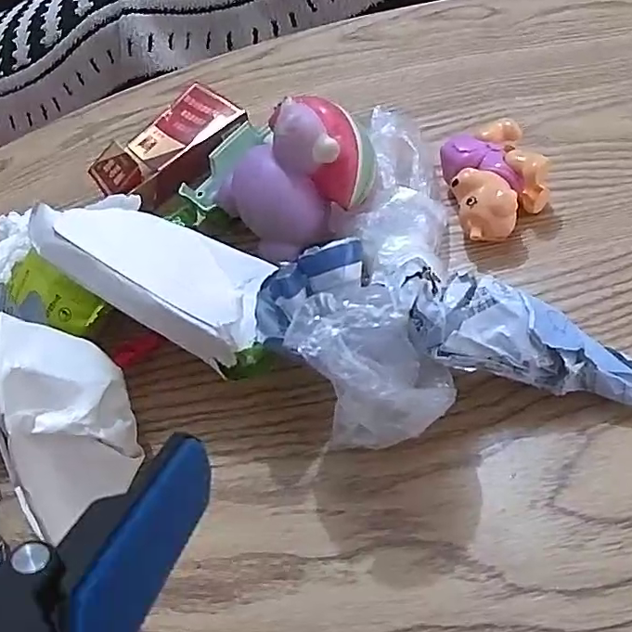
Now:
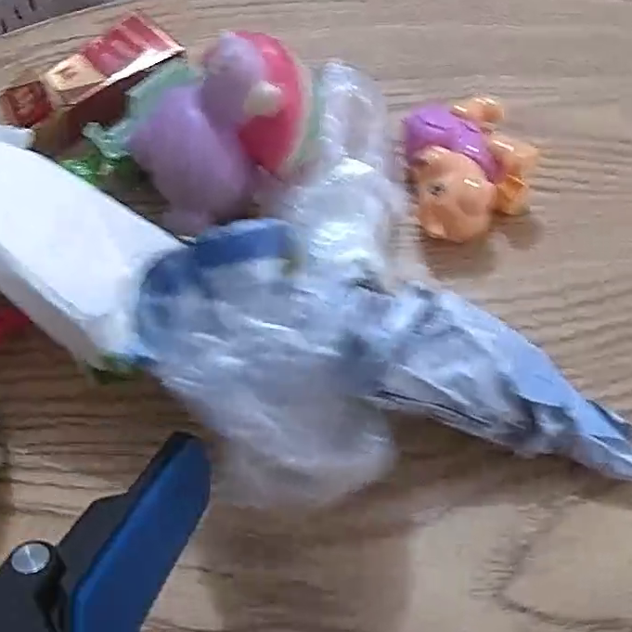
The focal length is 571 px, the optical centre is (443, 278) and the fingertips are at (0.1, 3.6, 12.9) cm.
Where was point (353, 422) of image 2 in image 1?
[425, 375]
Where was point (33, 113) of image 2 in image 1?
[125, 181]
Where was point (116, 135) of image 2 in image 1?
[204, 191]
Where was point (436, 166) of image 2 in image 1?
[468, 183]
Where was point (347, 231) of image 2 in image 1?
[403, 242]
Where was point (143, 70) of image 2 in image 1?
[215, 134]
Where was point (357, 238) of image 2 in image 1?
[412, 246]
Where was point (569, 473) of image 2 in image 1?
[600, 407]
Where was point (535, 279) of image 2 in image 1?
[559, 262]
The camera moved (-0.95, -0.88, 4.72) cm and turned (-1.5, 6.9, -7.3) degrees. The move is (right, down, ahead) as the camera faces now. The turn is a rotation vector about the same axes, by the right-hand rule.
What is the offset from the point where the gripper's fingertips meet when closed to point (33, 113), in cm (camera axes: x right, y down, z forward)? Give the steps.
Same point in image 1: (125, 181)
Lens distortion: too large to triangulate
Estimated depth ≈ 20.3 cm
Right of the camera ≈ -18.7 cm
Down from the camera ≈ -7.5 cm
From the fingertips = (right, down, depth) - fingertips = (-18.7, -7.5, 20.3) - (0.1, 3.6, 12.9) = (-18.8, -11.1, 7.4) cm
Between the fingers? no
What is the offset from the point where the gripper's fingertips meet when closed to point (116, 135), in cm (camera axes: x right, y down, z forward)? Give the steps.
Same point in image 1: (204, 191)
Lens distortion: too large to triangulate
Estimated depth ≈ 19.1 cm
Right of the camera ≈ -12.8 cm
Down from the camera ≈ -5.6 cm
From the fingertips = (right, down, depth) - fingertips = (-12.8, -5.6, 19.1) - (0.1, 3.6, 12.9) = (-12.9, -9.2, 6.2) cm
Between the fingers? no
